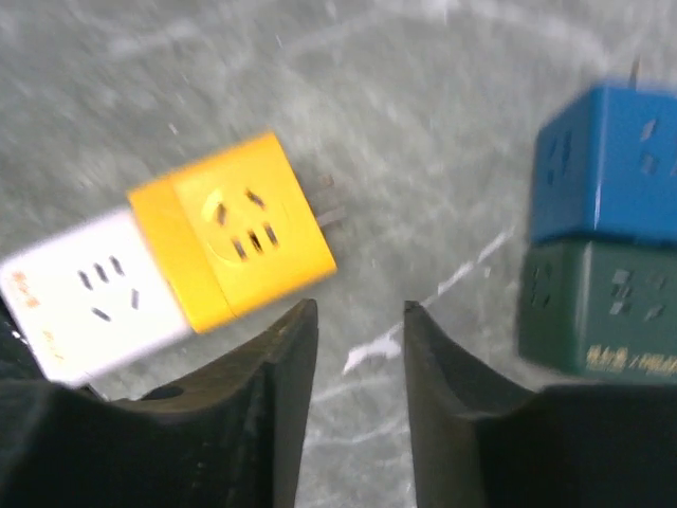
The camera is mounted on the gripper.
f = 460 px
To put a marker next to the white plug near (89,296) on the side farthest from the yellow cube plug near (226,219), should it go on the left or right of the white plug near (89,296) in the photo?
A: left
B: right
A: left
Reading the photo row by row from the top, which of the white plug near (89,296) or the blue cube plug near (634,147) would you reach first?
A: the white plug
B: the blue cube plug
B: the blue cube plug
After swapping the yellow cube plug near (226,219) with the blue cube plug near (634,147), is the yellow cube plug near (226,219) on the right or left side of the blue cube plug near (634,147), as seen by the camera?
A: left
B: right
B: right
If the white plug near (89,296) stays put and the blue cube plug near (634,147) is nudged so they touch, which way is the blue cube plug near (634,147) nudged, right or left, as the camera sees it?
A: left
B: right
A: left
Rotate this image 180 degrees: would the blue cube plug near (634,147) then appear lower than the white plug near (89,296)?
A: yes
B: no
A: yes
